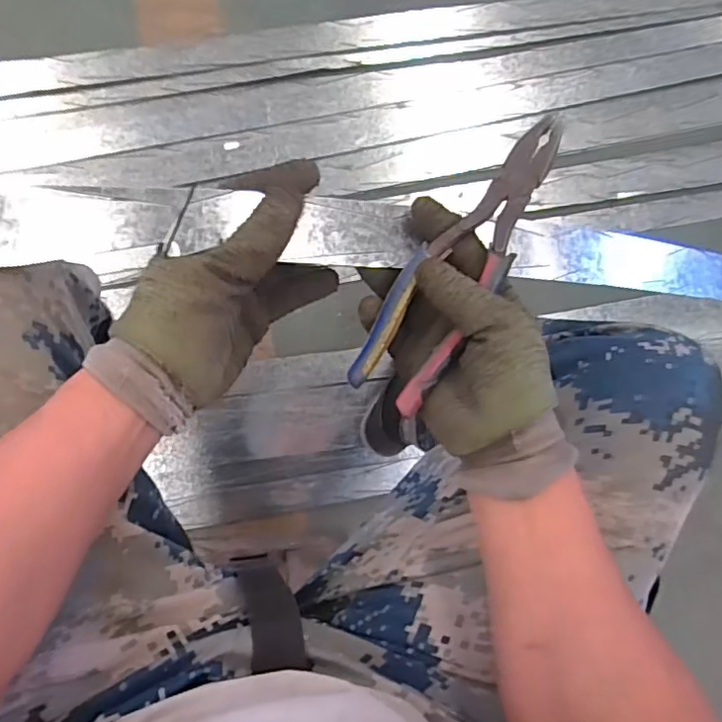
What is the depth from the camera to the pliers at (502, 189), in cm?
37.0
